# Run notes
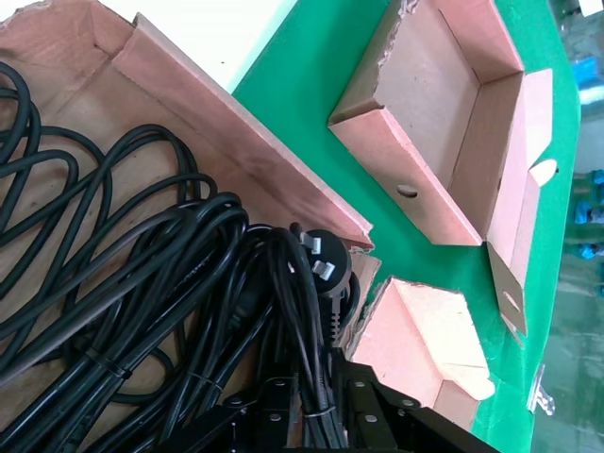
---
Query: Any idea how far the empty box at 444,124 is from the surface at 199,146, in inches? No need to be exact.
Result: 11 inches
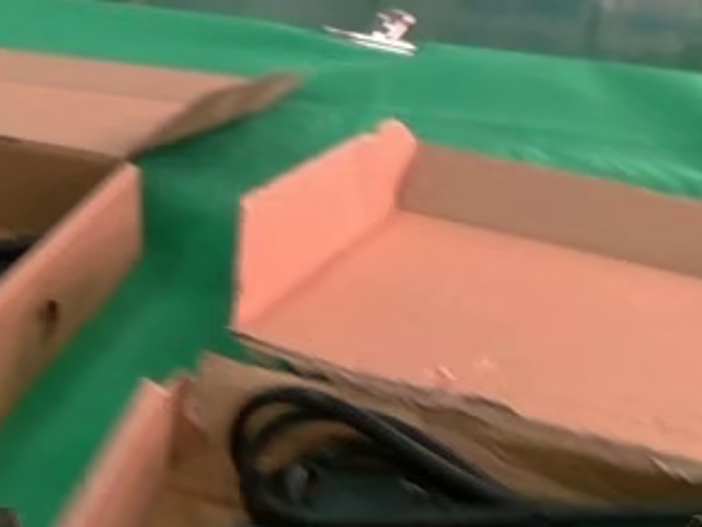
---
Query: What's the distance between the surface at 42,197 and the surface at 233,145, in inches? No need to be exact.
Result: 5 inches
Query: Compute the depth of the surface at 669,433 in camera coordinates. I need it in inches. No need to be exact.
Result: 13 inches
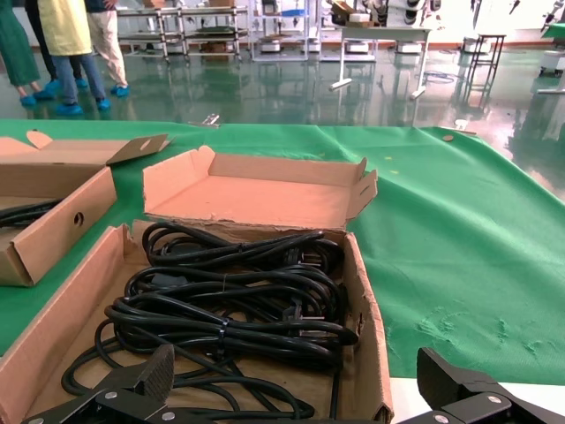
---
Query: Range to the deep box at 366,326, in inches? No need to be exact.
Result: 10 inches
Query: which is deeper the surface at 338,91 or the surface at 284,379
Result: the surface at 338,91
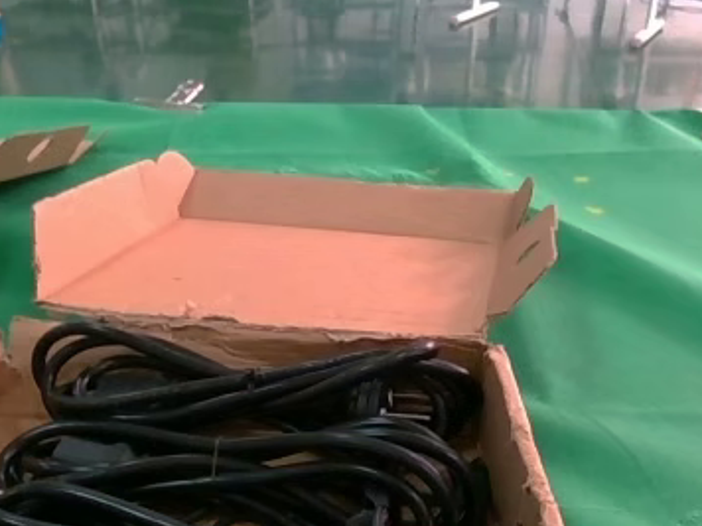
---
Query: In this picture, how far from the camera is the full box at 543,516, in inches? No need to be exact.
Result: 9 inches
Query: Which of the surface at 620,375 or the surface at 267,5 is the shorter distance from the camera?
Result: the surface at 620,375
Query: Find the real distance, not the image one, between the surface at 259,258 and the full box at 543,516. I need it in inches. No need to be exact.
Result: 11 inches
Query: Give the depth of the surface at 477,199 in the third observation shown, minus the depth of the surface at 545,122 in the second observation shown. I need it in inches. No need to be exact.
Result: -5 inches
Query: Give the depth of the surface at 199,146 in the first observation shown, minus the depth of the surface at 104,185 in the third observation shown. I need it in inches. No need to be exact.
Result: -9 inches
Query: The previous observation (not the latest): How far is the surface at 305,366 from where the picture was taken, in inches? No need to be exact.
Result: 10 inches
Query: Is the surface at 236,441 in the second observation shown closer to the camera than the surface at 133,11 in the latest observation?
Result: yes
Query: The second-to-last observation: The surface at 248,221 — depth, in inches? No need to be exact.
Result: 15 inches
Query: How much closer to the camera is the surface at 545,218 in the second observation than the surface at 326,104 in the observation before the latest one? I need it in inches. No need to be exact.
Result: 106 inches
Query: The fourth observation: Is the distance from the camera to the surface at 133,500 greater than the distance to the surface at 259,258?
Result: no
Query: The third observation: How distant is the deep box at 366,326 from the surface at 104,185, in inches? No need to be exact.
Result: 15 inches
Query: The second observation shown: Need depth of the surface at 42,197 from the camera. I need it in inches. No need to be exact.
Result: 18 inches
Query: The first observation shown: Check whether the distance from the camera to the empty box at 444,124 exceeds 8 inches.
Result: yes
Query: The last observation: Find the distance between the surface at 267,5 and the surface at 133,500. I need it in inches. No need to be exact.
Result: 159 inches
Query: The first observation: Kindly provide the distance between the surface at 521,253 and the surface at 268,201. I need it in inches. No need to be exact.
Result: 16 inches
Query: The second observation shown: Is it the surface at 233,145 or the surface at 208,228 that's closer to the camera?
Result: the surface at 208,228
